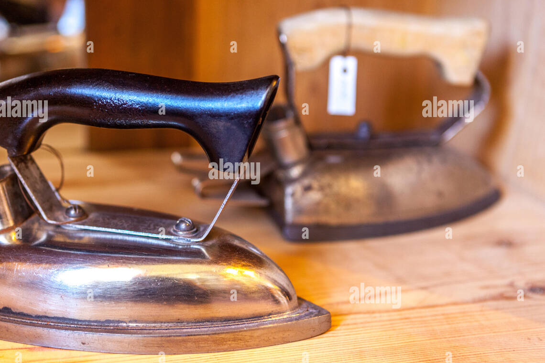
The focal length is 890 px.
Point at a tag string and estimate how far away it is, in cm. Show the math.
Location: (347, 29)
Endpoints: (345, 56), (348, 5)
Apparent size = sqrt((348 - 345)^2 + (56 - 5)^2) = 51 px
Actual size: about 3.0 cm
Depth = focal length * actual size / apparent size = 890 * 3.0 / 51 = 52.4 cm
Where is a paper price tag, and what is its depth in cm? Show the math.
Location: (342, 85)
Endpoints: (340, 114), (344, 56)
Apparent size = sqrt((344 - 340)^2 + (114 - 56)^2) = 58 px
Actual size: about 3.6 cm
Depth = focal length * actual size / apparent size = 890 * 3.6 / 58 = 55.2 cm
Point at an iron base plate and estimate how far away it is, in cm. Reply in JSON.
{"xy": [137, 333], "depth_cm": 38.9}
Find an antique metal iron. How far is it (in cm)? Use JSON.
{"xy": [118, 246], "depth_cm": 39.9}
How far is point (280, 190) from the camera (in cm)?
51.8
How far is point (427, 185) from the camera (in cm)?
53.5
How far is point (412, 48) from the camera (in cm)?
54.8
